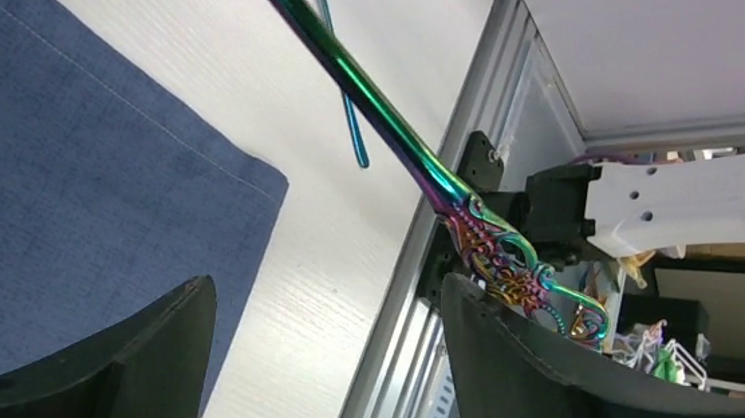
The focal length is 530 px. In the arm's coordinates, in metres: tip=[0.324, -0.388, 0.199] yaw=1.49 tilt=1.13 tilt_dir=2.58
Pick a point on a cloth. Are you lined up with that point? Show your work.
Cloth: pixel (62, 193)
Going straight down, the gripper lands at: (95, 272)
Offset right in the picture ~ -0.019 m
Offset up in the picture ~ 0.041 m
Picture right, in the arm's axes = (cos(yaw), sin(yaw)) = (cos(1.49), sin(1.49)) = (0.081, 0.997)
Picture up, in the arm's axes = (-sin(yaw), cos(yaw)) = (-0.997, 0.081)
Move = offset right * picture right + offset up * picture up = -0.019 * (0.081, 0.997) + 0.041 * (-0.997, 0.081) = (-0.042, -0.016) m
Goal = tip + move = (0.324, -0.388) + (-0.042, -0.016) = (0.282, -0.404) m
Distance to move = sqrt((-0.042)**2 + (-0.016)**2) = 0.045 m
Lined up (within 0.02 m)? 0.045 >= 0.02, so no
